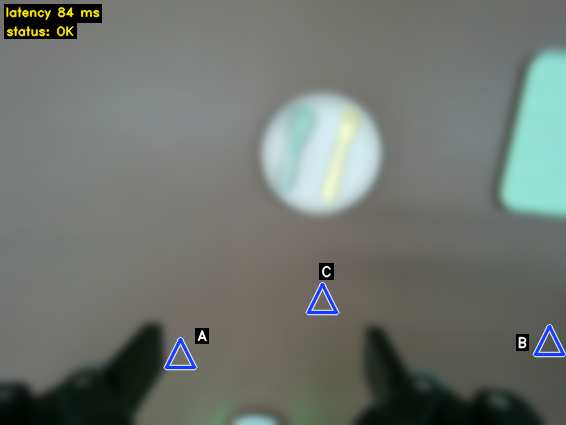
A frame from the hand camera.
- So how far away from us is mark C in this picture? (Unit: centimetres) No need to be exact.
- Close to 64 centimeters.
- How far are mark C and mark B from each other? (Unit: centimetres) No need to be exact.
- Around 44 centimeters.
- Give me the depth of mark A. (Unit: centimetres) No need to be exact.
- It's 66 centimeters away.
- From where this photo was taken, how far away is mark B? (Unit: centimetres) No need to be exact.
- Depth: 64 centimeters.
